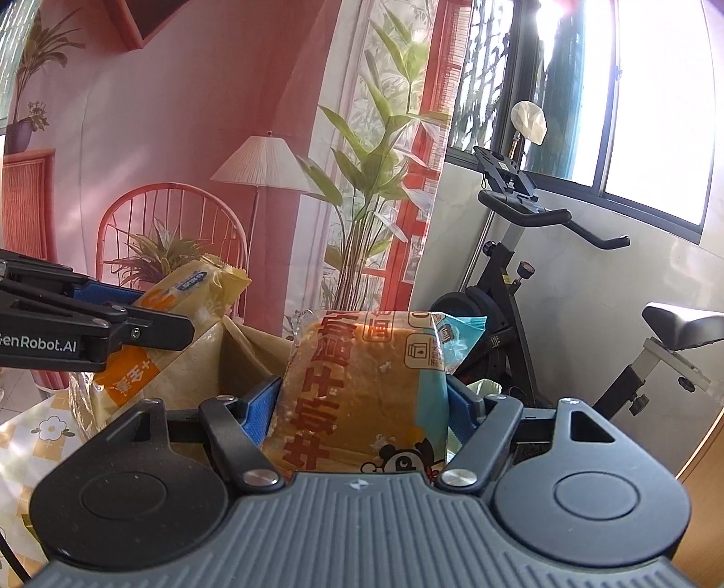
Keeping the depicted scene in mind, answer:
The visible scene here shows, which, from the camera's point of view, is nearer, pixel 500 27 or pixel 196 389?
pixel 196 389

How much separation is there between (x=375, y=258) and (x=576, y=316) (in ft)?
2.353

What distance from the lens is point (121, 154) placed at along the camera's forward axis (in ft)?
1.871

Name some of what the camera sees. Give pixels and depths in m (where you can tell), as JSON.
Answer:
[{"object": "box", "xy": [235, 358], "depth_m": 0.326}, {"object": "flower-patterned cloth", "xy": [36, 430]}]

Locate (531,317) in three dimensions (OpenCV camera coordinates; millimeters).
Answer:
(655, 72, 1175)

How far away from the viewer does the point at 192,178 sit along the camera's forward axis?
664mm

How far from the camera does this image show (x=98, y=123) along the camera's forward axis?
51.4cm

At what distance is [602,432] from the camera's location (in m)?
0.064

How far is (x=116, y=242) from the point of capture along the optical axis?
647 mm

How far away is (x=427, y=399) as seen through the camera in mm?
114

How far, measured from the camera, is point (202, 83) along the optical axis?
0.577 metres

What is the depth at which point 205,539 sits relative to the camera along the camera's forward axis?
0.038m

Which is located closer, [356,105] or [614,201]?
[356,105]

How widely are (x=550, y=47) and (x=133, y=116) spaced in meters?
1.752

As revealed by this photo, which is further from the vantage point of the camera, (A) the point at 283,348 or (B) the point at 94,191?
(B) the point at 94,191

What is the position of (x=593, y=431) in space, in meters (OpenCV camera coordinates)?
(0.061, 0.034, 0.067)

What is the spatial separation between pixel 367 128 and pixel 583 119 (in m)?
1.025

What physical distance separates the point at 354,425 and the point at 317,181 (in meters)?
0.752
